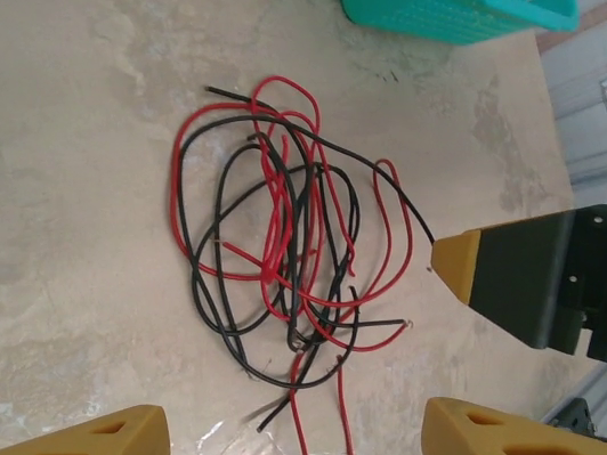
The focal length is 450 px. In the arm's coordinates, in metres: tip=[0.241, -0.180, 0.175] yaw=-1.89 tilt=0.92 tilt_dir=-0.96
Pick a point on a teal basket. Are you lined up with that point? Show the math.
Teal basket: at (463, 15)
Where the gripper would land if it went straight down: (90, 386)
Offset right in the picture ≈ 0.242 m
Offset up in the picture ≈ 0.292 m
Picture right, in the arm's axes = (cos(yaw), sin(yaw)) = (cos(-1.89), sin(-1.89)) = (-0.314, -0.949)
Picture up, in the arm's axes = (-sin(yaw), cos(yaw)) = (0.949, -0.314)
Move = offset right · picture right + offset up · picture up = 0.242 · (-0.314, -0.949) + 0.292 · (0.949, -0.314) = (0.201, -0.321) m
Goal = tip + move = (0.241, -0.180) + (0.201, -0.321) = (0.442, -0.501) m
Length of the move = √(0.201² + (-0.321)²) = 0.379 m
Lined up (within 0.02 m)? 0.379 ≥ 0.02, so no
